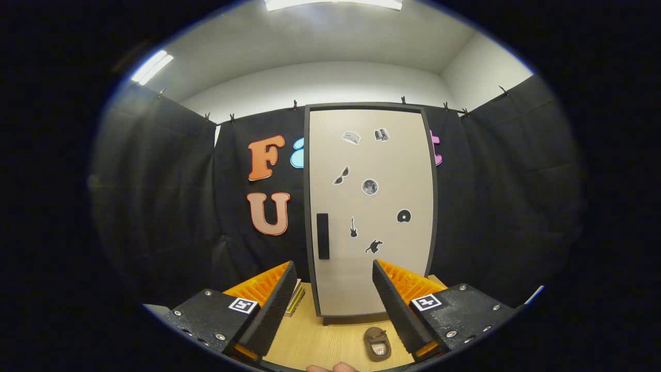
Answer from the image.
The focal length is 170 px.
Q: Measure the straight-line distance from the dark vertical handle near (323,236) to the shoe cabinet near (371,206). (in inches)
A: 5.7 in.
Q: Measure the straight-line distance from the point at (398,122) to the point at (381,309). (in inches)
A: 25.6 in.
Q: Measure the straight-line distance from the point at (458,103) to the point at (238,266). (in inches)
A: 95.3 in.
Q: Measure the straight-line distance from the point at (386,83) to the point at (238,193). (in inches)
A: 61.3 in.
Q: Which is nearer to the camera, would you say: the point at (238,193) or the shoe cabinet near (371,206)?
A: The shoe cabinet near (371,206).
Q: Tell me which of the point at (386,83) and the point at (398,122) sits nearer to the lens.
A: The point at (398,122).
